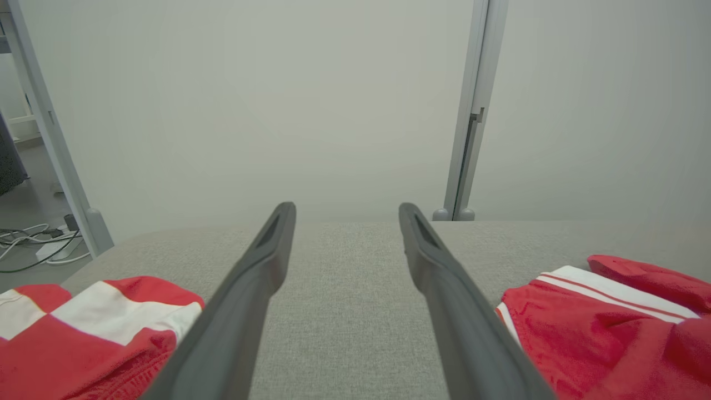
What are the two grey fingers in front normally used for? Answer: Gripping objects
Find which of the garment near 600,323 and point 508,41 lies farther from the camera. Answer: Point 508,41 sits farther back.
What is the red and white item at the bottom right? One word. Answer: Clothing
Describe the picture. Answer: Two grey gripper fingers reach over a grey fabric-like surface with red and white garments on the left and right, in front of pale panels with metal frames.
